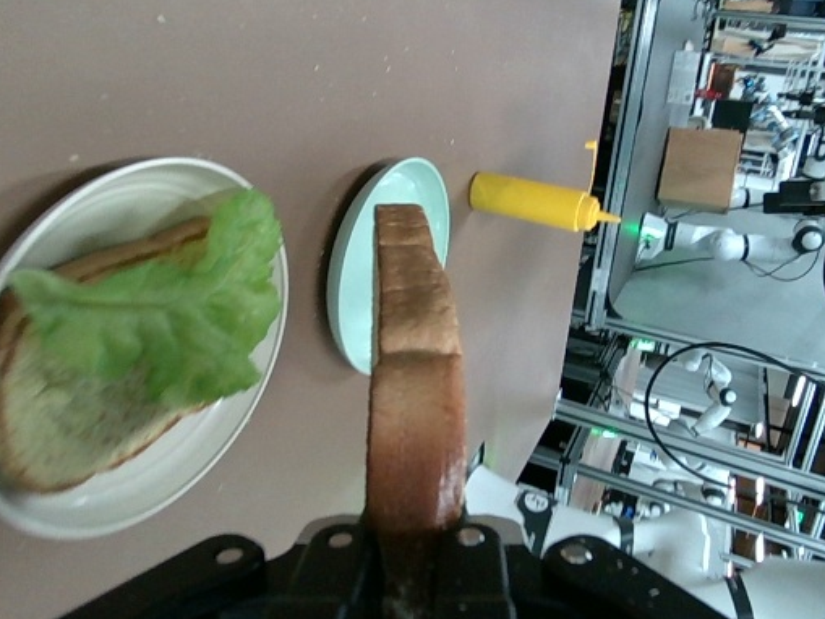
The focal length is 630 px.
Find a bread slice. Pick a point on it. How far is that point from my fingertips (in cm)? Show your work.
Where the fingertips would meet: pixel (421, 489), depth ≈ 16.4 cm
Bread slice: pixel (417, 402), depth ≈ 11.6 cm
Forward = object depth - fingertip depth = 11.6 - 16.4 = -4.8 cm
Right of the fingertips ≈ 0.2 cm
Down from the fingertips ≈ -3.4 cm
Distance = sqrt(forward^2 + right^2 + down^2) = sqrt((-4.8)^2 + 0.2^2 + (-3.4)^2) = 5.9 cm
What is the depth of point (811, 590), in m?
0.765
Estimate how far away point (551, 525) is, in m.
0.926
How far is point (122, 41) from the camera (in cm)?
30.1
